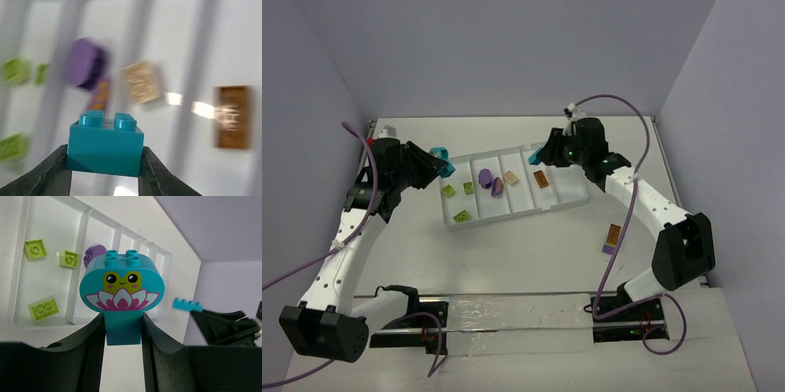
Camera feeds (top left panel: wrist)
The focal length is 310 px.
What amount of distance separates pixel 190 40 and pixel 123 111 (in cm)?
11.4

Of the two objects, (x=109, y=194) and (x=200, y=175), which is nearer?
(x=200, y=175)

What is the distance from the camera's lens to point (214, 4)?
347mm

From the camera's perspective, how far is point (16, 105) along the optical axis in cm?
45.9

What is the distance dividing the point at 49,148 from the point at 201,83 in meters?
0.220

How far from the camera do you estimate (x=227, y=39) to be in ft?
1.096

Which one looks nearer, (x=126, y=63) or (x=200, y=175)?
(x=200, y=175)

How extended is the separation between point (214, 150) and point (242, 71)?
0.283 feet

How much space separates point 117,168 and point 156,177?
35 mm

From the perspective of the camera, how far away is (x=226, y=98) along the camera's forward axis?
0.312 meters

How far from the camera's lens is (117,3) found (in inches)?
16.05

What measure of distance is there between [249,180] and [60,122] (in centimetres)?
24.7

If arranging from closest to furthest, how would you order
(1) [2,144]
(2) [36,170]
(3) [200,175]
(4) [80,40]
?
1. (2) [36,170]
2. (3) [200,175]
3. (4) [80,40]
4. (1) [2,144]

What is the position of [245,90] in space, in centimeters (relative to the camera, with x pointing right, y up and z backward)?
(11.3, 0.7, -30.7)

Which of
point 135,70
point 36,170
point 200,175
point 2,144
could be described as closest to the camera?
point 36,170

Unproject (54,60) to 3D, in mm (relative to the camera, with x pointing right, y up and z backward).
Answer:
(-101, 49, -402)

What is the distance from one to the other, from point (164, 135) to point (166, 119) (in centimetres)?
1.9

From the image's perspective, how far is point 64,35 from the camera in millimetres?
413

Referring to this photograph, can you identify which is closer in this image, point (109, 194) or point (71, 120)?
point (109, 194)

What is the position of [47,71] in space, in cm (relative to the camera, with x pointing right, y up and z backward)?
(-11.3, 3.5, -40.7)

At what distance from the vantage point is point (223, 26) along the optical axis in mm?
338

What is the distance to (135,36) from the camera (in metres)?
0.378

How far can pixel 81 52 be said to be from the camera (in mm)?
380
